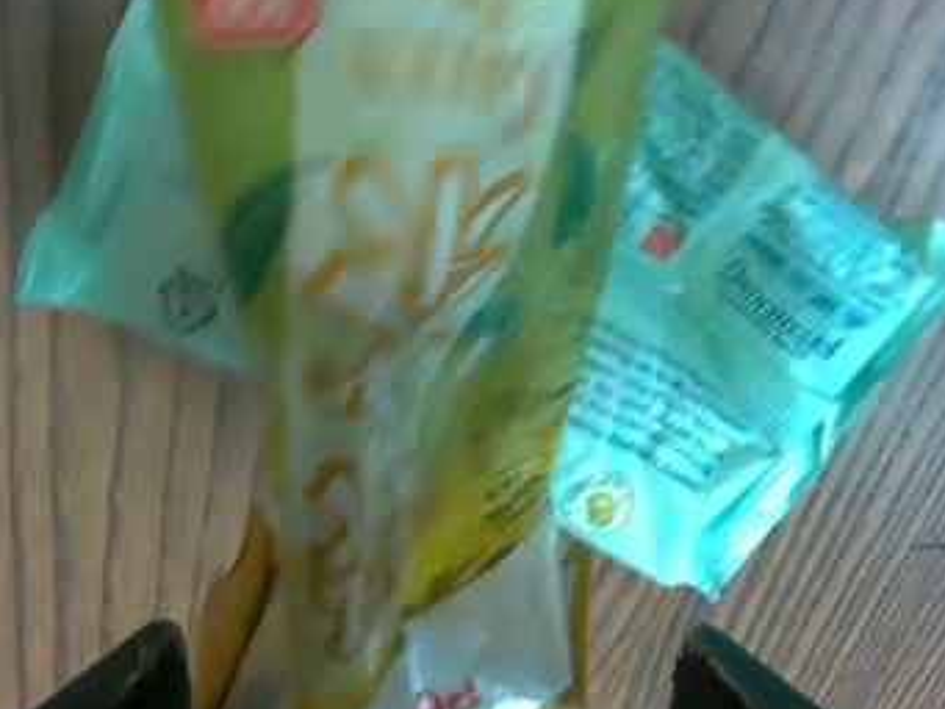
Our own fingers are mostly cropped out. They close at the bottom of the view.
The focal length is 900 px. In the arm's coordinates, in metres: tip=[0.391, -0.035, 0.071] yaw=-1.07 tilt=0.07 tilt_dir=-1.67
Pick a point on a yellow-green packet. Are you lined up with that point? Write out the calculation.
Yellow-green packet: at (411, 350)
Where the gripper would land: (425, 674)
Error right in the image ≈ -0.001 m
Error up in the image ≈ 0.035 m
Image right, in the arm's axes = (cos(yaw), sin(yaw)) = (cos(-1.07), sin(-1.07)) = (0.480, -0.877)
Image up, in the arm's axes = (-sin(yaw), cos(yaw)) = (0.877, 0.480)
Move = error right · image right + error up · image up = -0.001 · (0.480, -0.877) + 0.035 · (0.877, 0.480) = (0.030, 0.018) m
New position = tip + move = (0.391, -0.035) + (0.030, 0.018) = (0.421, -0.017) m
Length of the move = √(0.030² + 0.018²) = 0.035 m
Lined up (within 0.02 m)? 0.035 ≥ 0.02, so no
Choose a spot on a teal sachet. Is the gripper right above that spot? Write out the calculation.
Teal sachet: at (766, 378)
Where the gripper would land: (425, 674)
Error right in the image ≈ 0.049 m
Error up in the image ≈ 0.014 m
Image right, in the arm's axes = (cos(yaw), sin(yaw)) = (cos(-1.07), sin(-1.07)) = (0.480, -0.877)
Image up, in the arm's axes = (-sin(yaw), cos(yaw)) = (0.877, 0.480)
Move = error right · image right + error up · image up = 0.049 · (0.480, -0.877) + 0.014 · (0.877, 0.480) = (0.036, -0.036) m
New position = tip + move = (0.391, -0.035) + (0.036, -0.036) = (0.427, -0.071) m
Length of the move = √(0.036² + (-0.036)²) = 0.051 m
Lined up (within 0.02 m)? 0.051 ≥ 0.02, so no
